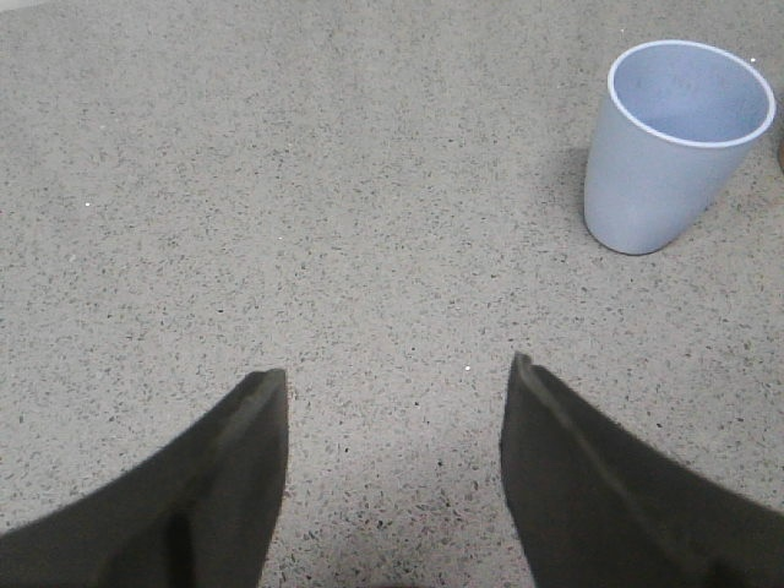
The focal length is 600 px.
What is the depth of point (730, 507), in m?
0.070
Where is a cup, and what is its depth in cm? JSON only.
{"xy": [687, 107], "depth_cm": 33.8}
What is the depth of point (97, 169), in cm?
42.4
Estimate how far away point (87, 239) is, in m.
0.389
